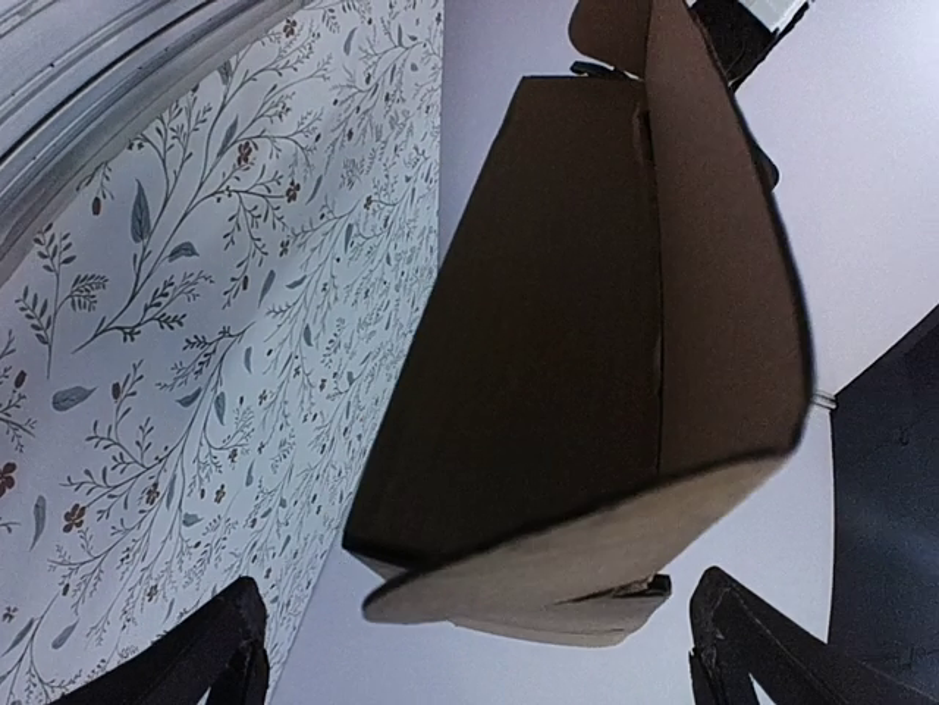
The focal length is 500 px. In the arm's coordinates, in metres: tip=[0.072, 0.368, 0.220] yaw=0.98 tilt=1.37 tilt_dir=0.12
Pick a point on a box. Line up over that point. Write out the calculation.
Box: at (605, 385)
Where the gripper would land: left of the image
Error right in the image ~ 0.046 m
Error up in the image ~ 0.023 m
Image right, in the arm's axes = (cos(yaw), sin(yaw)) = (cos(0.98), sin(0.98)) = (0.557, 0.830)
Image up, in the arm's axes = (-sin(yaw), cos(yaw)) = (-0.830, 0.557)
Move = error right * image right + error up * image up = 0.046 * (0.557, 0.830) + 0.023 * (-0.830, 0.557) = (0.007, 0.051) m
Goal = tip + move = (0.072, 0.368) + (0.007, 0.051) = (0.079, 0.419) m
Distance to move = sqrt(0.007**2 + 0.051**2) = 0.051 m
Lined up before moving (within 0.02 m)? 0.051 >= 0.02, so no
